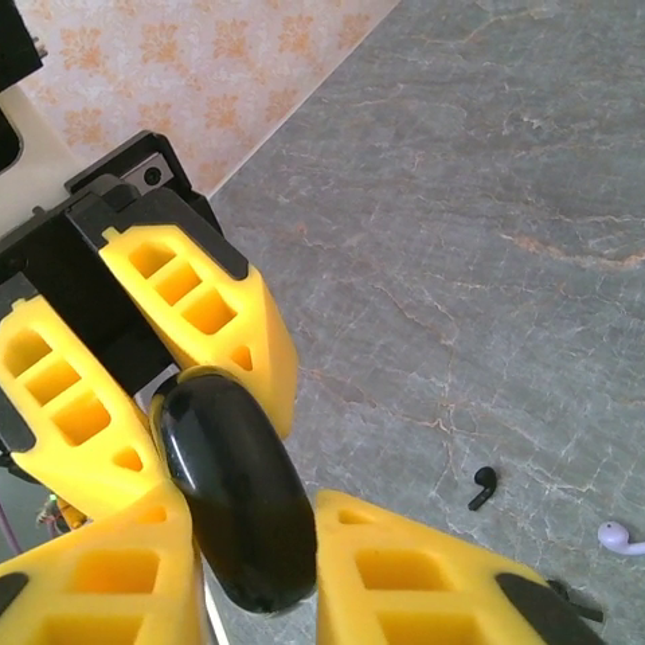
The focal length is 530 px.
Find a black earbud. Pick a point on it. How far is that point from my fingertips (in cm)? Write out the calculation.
Where the fingertips would meet: at (261, 515), depth ≈ 9.3 cm
Black earbud: at (484, 480), depth ≈ 35.7 cm
Ahead = object depth − fingertip depth = 35.7 − 9.3 = 26.4 cm
Right of the fingertips ≈ 15.4 cm
Down from the fingertips ≈ 7.6 cm
Straight-line distance = √(ahead² + right² + down²) = √(26.4² + 15.4² + 7.6²) = 31.5 cm
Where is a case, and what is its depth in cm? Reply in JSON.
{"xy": [234, 496], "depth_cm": 8.6}
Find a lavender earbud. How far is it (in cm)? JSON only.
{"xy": [612, 536], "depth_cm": 30.4}
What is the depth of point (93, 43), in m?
0.621
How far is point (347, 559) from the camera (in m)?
0.067
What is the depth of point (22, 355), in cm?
12.4
